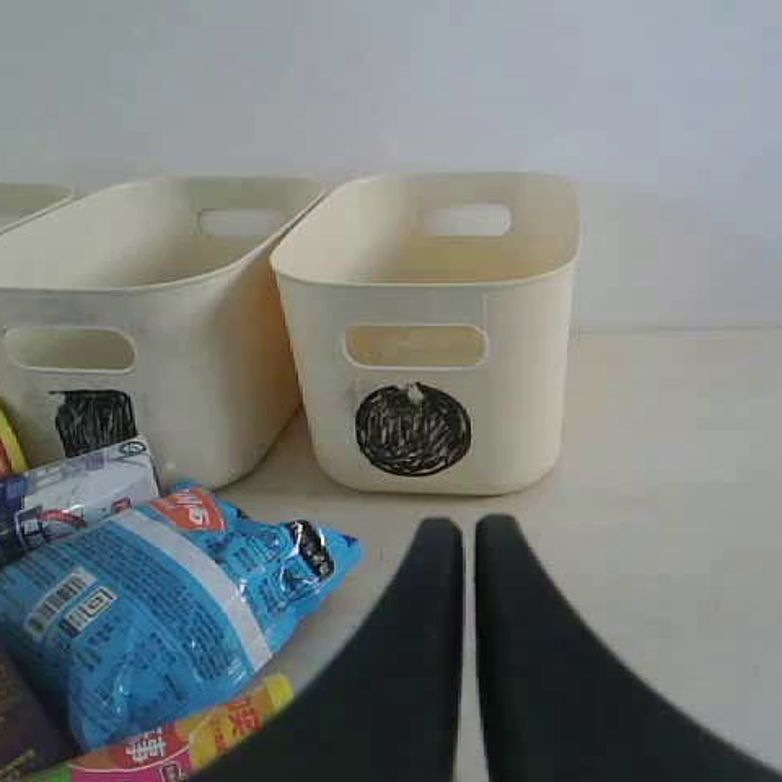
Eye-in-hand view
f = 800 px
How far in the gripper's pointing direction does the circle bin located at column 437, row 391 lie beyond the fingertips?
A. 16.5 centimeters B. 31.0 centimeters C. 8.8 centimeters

B. 31.0 centimeters

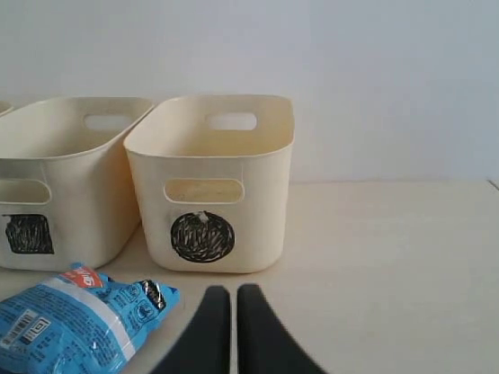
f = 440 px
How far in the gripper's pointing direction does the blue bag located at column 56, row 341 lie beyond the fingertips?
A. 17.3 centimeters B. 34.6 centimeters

A. 17.3 centimeters

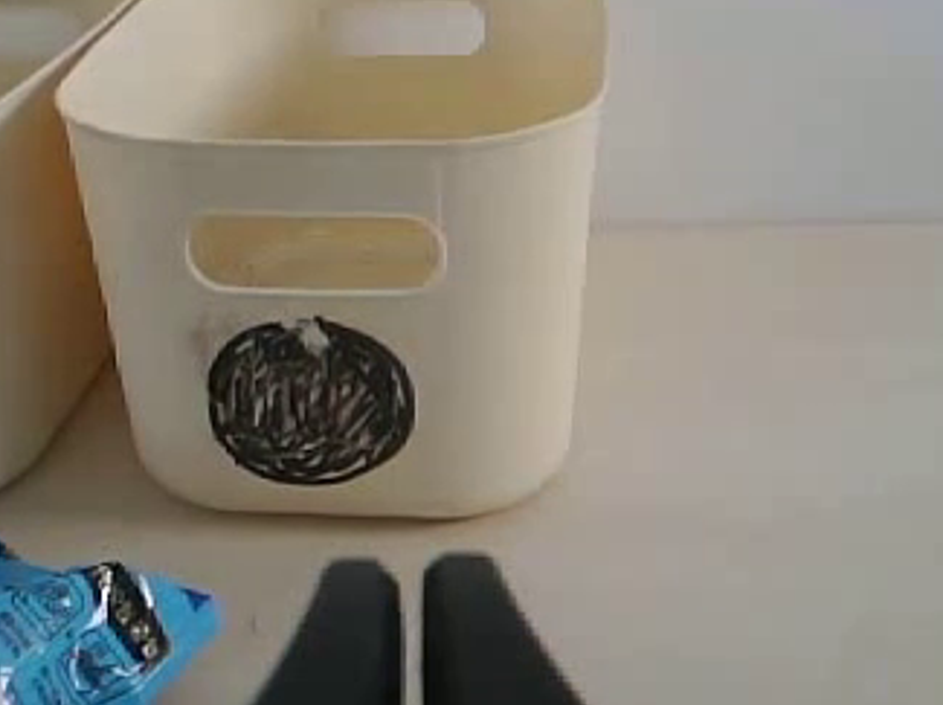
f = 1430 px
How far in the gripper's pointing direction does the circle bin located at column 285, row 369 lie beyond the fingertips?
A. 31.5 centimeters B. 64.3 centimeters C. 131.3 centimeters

A. 31.5 centimeters

